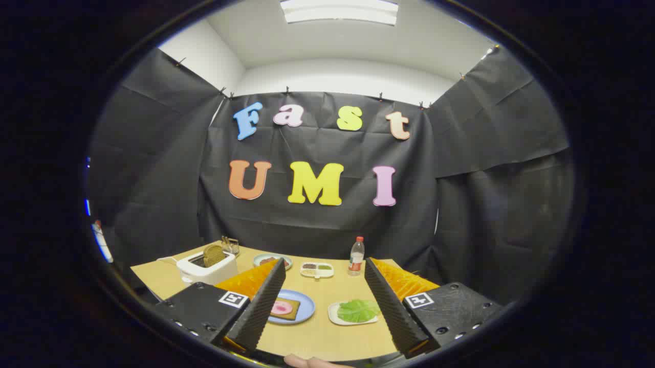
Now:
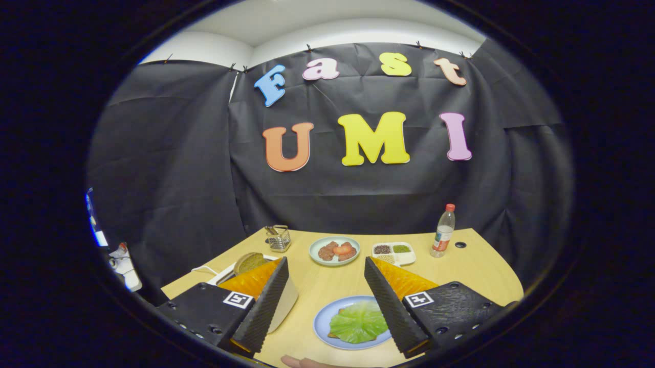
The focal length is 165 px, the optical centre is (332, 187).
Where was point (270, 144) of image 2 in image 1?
[234, 174]
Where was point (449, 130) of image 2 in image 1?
[378, 181]
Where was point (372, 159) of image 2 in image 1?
[311, 200]
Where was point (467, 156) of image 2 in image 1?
[392, 203]
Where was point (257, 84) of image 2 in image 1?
[236, 115]
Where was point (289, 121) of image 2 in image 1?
[253, 157]
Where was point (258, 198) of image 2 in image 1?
[216, 216]
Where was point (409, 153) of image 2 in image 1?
[341, 198]
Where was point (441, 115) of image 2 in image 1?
[374, 168]
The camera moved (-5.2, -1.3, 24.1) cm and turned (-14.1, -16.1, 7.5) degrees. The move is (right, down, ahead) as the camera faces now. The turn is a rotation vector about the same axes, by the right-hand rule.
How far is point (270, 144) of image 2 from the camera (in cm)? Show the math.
In image 1: (234, 174)
Lens distortion: too large to triangulate
Estimated depth ≈ 93.1 cm
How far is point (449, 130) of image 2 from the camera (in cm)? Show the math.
In image 1: (378, 181)
Lens distortion: too large to triangulate
Estimated depth ≈ 68.1 cm
